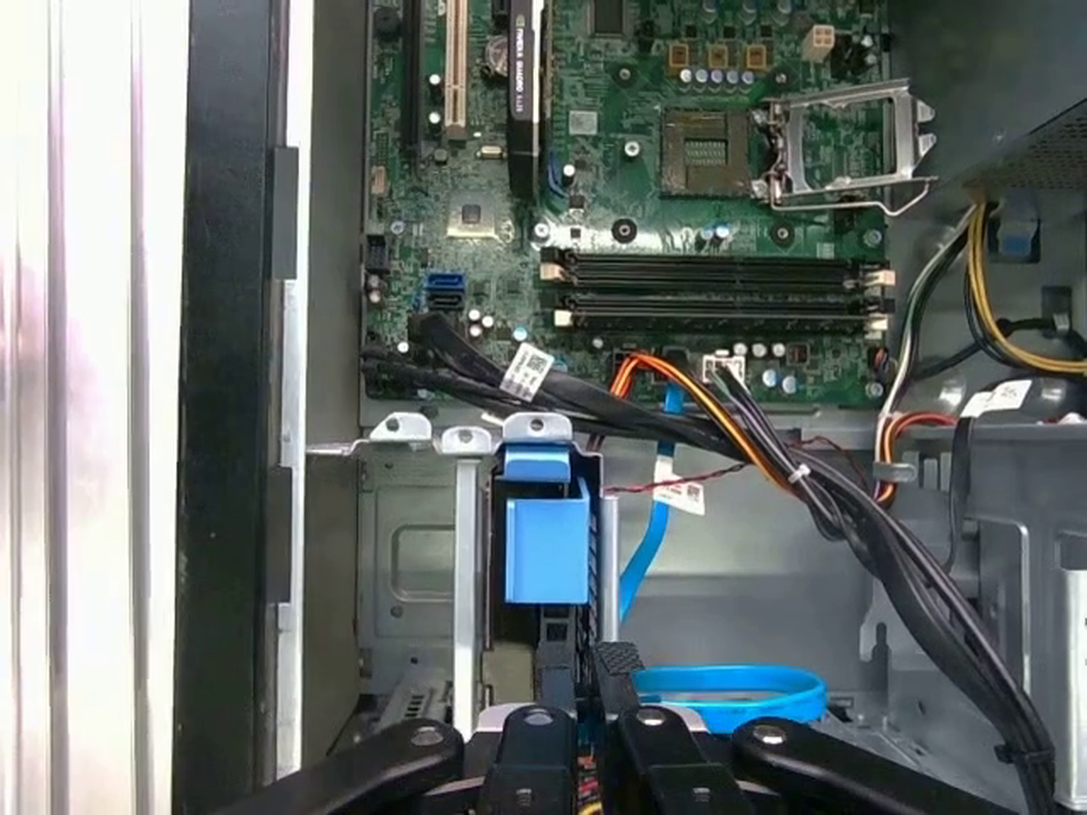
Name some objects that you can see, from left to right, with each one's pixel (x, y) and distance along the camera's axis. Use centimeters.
- blue plastic latch: [547, 540]; 16.9 cm
- blue plastic latch: [551, 464]; 16.5 cm
- green motherboard: [574, 180]; 31.3 cm
- blue cable coil: [637, 567]; 25.9 cm
- yellow cable: [693, 387]; 26.5 cm
- blue plastic latch: [726, 698]; 19.5 cm
- metal CPU socket bracket: [788, 187]; 31.1 cm
- yellow cable: [977, 231]; 29.9 cm

